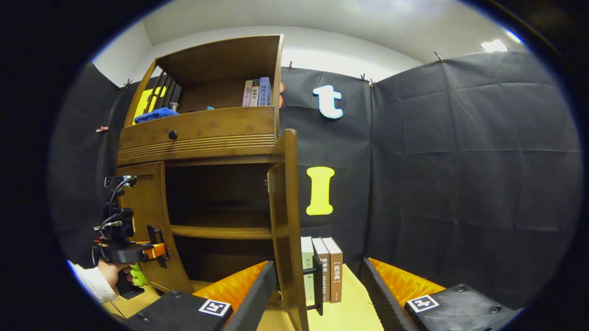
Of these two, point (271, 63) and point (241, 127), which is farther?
point (271, 63)

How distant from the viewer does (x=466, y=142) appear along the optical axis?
1.724ft

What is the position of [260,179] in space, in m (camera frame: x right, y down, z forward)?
(-0.164, 0.075, 0.857)

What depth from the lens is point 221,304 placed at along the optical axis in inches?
2.46

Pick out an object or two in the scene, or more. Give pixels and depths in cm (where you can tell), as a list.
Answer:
- wooden shoe cabinet (200, 137): 43.2 cm
- blue cloth (157, 114)

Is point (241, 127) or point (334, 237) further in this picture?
point (334, 237)

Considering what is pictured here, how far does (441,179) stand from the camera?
0.647m

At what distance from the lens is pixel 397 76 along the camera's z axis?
956 millimetres

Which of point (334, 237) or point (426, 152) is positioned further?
point (334, 237)

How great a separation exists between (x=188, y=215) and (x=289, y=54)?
1381mm

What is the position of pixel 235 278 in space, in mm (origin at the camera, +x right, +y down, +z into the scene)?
(-46, 91, 103)

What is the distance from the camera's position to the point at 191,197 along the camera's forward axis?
0.792 m

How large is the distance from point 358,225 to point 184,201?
42.15 inches

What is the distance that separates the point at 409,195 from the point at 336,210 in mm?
459

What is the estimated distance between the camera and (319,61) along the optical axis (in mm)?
1197

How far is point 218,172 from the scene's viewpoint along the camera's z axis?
32.57 inches

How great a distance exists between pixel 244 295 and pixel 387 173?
1.106 meters

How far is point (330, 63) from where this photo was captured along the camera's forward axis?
121.3 cm
